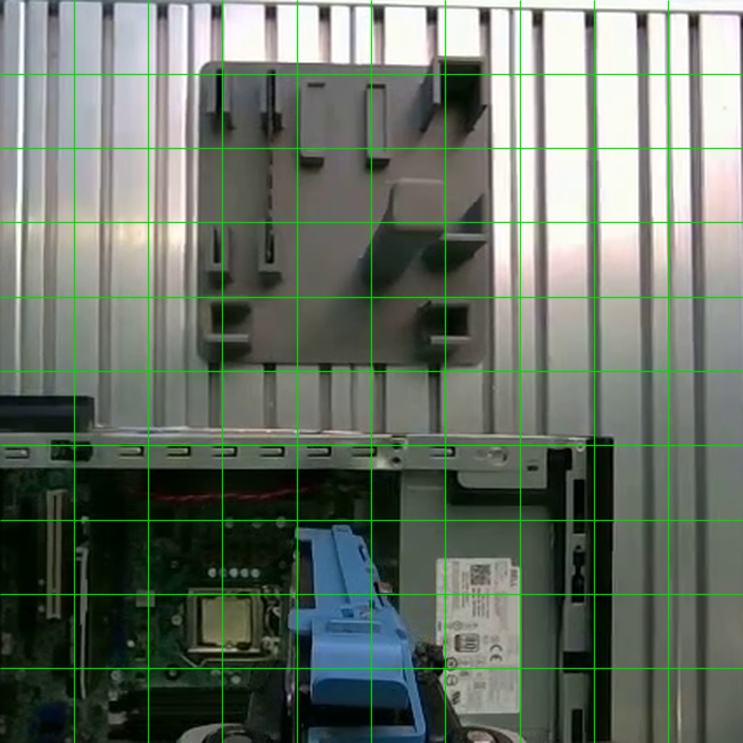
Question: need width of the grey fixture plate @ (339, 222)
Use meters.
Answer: 0.20

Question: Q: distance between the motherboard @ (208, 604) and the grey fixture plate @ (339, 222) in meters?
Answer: 0.28

